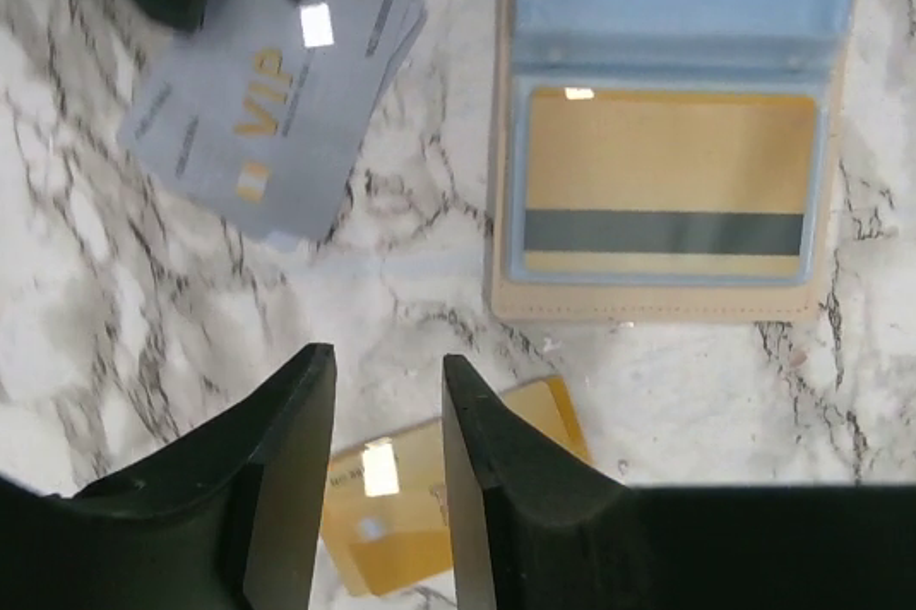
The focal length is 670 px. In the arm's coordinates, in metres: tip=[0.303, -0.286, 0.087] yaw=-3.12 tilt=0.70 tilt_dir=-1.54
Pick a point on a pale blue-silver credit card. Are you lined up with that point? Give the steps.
Pale blue-silver credit card: at (247, 117)
Going straight down, the gripper lands at: (393, 309)
Error right in the picture: about -0.044 m
Error up in the picture: about 0.060 m
Picture right, in the arm's axes = (cos(yaw), sin(yaw)) = (cos(-3.12), sin(-3.12)) = (-1.000, -0.022)
Picture up, in the arm's axes = (-sin(yaw), cos(yaw)) = (0.022, -1.000)
Move = error right * picture right + error up * picture up = -0.044 * (-1.000, -0.022) + 0.060 * (0.022, -1.000) = (0.045, -0.059) m
Target = tip + move = (0.303, -0.286) + (0.045, -0.059) = (0.348, -0.345) m
Length of the move = sqrt(0.045^2 + (-0.059)^2) = 0.074 m
Lined up (within 0.02 m)? 0.074 >= 0.02, so no
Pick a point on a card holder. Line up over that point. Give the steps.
Card holder: at (673, 5)
Going straight down, the gripper lands at: (393, 309)
Error right in the picture: about 0.084 m
Error up in the picture: about 0.091 m
Picture right, in the arm's axes = (cos(yaw), sin(yaw)) = (cos(-3.12), sin(-3.12)) = (-1.000, -0.022)
Picture up, in the arm's axes = (-sin(yaw), cos(yaw)) = (0.022, -1.000)
Move = error right * picture right + error up * picture up = 0.084 * (-1.000, -0.022) + 0.091 * (0.022, -1.000) = (-0.082, -0.093) m
Target = tip + move = (0.303, -0.286) + (-0.082, -0.093) = (0.221, -0.379) m
Length of the move = sqrt((-0.082)^2 + (-0.093)^2) = 0.124 m
Lined up to begin with (within 0.02 m)? 0.124 >= 0.02, so no
